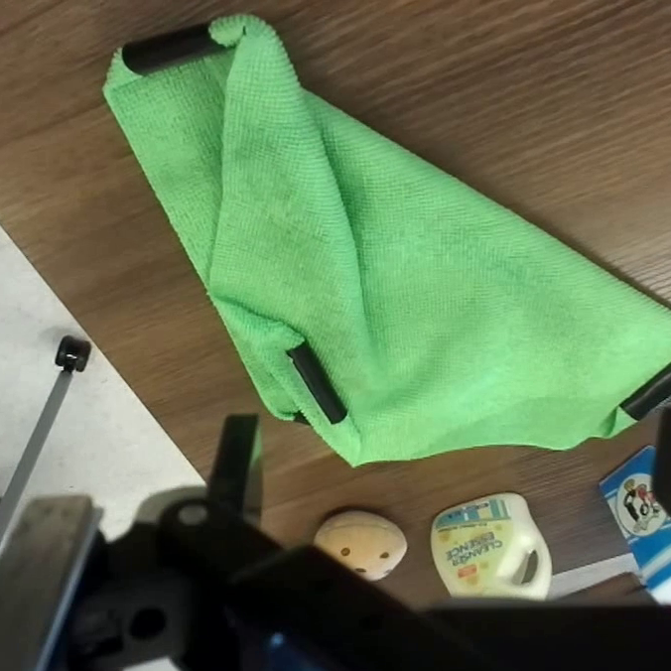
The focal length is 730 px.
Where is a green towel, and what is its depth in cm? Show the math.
Position in the image: (481, 340)
Edge pixels: (112, 110), (587, 438)
Apparent size = sqrt((587 - 112)**2 + (438 - 110)**2) = 577 px
Physical size ~ 30.1 cm
Depth = focal length * physical size / apparent size = 730 * 30.1 / 577 = 38.1 cm
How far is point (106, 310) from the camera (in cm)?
37.1
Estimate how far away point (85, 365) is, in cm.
133.1
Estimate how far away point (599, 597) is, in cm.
52.9
